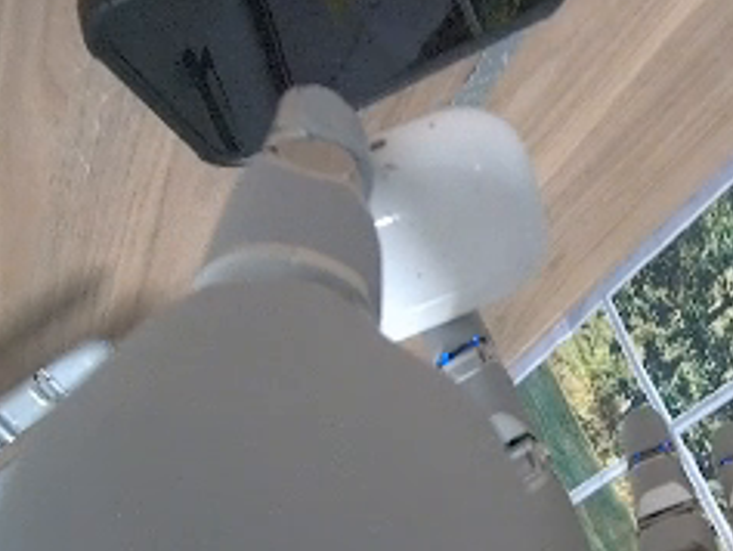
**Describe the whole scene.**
A large, smooth grey robot part fills the lower middle of the view, in front of a light wood-grain surface. A glossy black object is at the top, and a rounded white object sits just to the right of the grey part. On the right, green foliage shows through a window with white frames, with grey shapes with blue bands in front of it.

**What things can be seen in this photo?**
Grey robot parts, a black object, a rounded white object, a wood-grain surface, a window and greenery

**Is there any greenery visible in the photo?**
Yes, on the right side.

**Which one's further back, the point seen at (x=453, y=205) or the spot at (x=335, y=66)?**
Probably the spot at (x=335, y=66).

